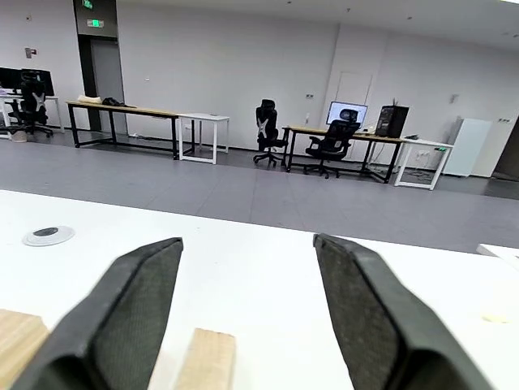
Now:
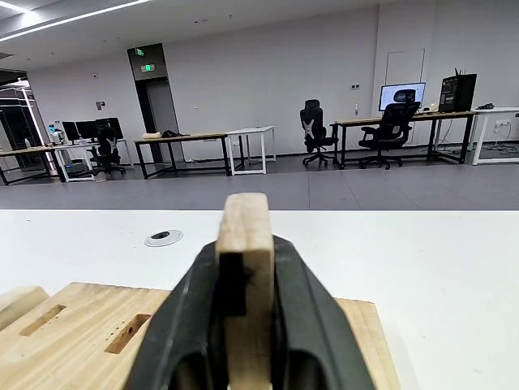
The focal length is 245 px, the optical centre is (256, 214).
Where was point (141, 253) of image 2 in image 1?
[13, 252]
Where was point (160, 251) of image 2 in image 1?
[37, 253]
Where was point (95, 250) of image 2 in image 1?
out of view
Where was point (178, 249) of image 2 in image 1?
[60, 251]
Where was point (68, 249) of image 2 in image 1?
out of view
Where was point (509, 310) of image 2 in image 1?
hidden
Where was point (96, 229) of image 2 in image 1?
out of view
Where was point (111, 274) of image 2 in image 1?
out of view
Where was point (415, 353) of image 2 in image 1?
out of view
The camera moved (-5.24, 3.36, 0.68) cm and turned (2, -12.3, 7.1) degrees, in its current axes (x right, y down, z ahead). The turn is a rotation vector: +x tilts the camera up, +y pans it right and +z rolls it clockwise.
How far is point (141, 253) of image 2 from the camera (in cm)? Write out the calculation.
Match in image 1: (13, 252)
Lens distortion: small
Without the rotation = (13, 252) rotated by (-2, 12.3, -7.1) degrees = (104, 277)
Shift in x = 104 − 141 = -37 px
Pixels from centre = 104 − 256 = -152 px
Depth = (focal length × move right − pixels from centre × move ahead) / shift = (245 × (-5.24) − (-152) × 0.68) / (-37) = (-1283.8 − (-103.36)) / (-37) = -1180.44 / (-37) = 31.9 cm
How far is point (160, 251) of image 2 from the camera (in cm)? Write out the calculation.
Match in image 1: (37, 253)
Lens distortion: small
Without the rotation = (37, 253) rotated by (-2, 12.3, -7.1) degrees = (122, 276)
Shift in x = 122 − 160 = -38 px
Pixels from centre = 122 − 256 = -134 px
Depth = (focal length × move right − pixels from centre × move ahead) / shift = (245 × (-5.24) − (-134) × 0.68) / (-38) = (-1283.8 − (-91.12)) / (-38) = -1192.68 / (-38) = 31.4 cm
